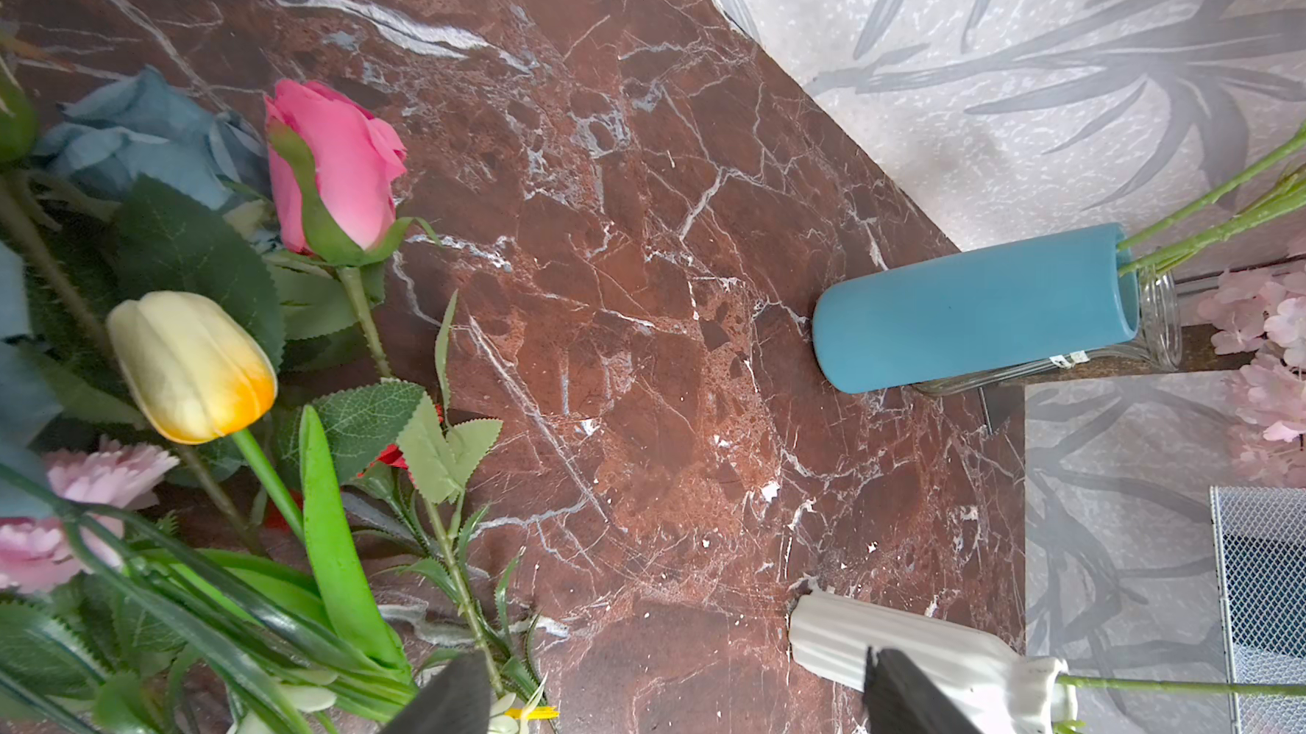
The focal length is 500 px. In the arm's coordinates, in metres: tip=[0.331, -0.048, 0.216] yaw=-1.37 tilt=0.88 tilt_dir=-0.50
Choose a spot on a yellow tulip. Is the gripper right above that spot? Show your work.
Yellow tulip: pixel (198, 373)
Spot straight below the gripper: (453, 567)
Gap right in the picture ≈ -0.088 m
Gap up in the picture ≈ 0.066 m
Picture right, in the arm's axes = (cos(yaw), sin(yaw)) = (cos(-1.37), sin(-1.37)) = (0.199, -0.980)
Picture up, in the arm's axes = (-sin(yaw), cos(yaw)) = (0.980, 0.199)
Move = gap right × picture right + gap up × picture up = -0.088 × (0.199, -0.980) + 0.066 × (0.980, 0.199) = (0.047, 0.099) m
Target = tip + move = (0.331, -0.048) + (0.047, 0.099) = (0.378, 0.051) m
Distance to move = √(0.047² + 0.099²) = 0.110 m
Lined up (within 0.02 m)? 0.110 ≥ 0.02, so no
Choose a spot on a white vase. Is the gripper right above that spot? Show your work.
White vase: pixel (1002, 688)
Spot straight below the gripper: (453, 567)
Gap right in the picture ≈ 0.291 m
Gap up in the picture ≈ -0.082 m
Picture right, in the arm's axes = (cos(yaw), sin(yaw)) = (cos(-1.37), sin(-1.37)) = (0.199, -0.980)
Picture up, in the arm's axes = (-sin(yaw), cos(yaw)) = (0.980, 0.199)
Move = gap right × picture right + gap up × picture up = 0.291 × (0.199, -0.980) + (-0.082) × (0.980, 0.199) = (-0.022, -0.301) m
Target = tip + move = (0.331, -0.048) + (-0.022, -0.301) = (0.309, -0.349) m
Distance to move = √((-0.022)² + (-0.301)²) = 0.302 m
Lined up (within 0.02 m)? 0.302 ≥ 0.02, so no
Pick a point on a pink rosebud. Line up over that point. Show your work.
Pink rosebud: pixel (355, 143)
Spot straight below the gripper: (453, 567)
Gap right in the picture ≈ -0.056 m
Gap up in the picture ≈ 0.148 m
Picture right, in the arm's axes = (cos(yaw), sin(yaw)) = (cos(-1.37), sin(-1.37)) = (0.199, -0.980)
Picture up, in the arm's axes = (-sin(yaw), cos(yaw)) = (0.980, 0.199)
Move = gap right × picture right + gap up × picture up = -0.056 × (0.199, -0.980) + 0.148 × (0.980, 0.199) = (0.134, 0.084) m
Target = tip + move = (0.331, -0.048) + (0.134, 0.084) = (0.465, 0.036) m
Distance to move = √(0.134² + 0.084²) = 0.158 m
Lined up to begin with (within 0.02 m)? 0.158 ≥ 0.02, so no
